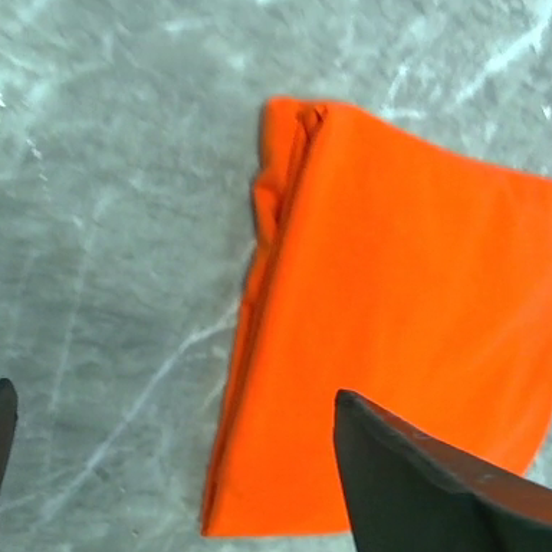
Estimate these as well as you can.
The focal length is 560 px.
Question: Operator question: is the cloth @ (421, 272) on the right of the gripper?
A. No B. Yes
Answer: B

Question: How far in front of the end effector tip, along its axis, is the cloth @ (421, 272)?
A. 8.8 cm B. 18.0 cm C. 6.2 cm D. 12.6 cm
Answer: D

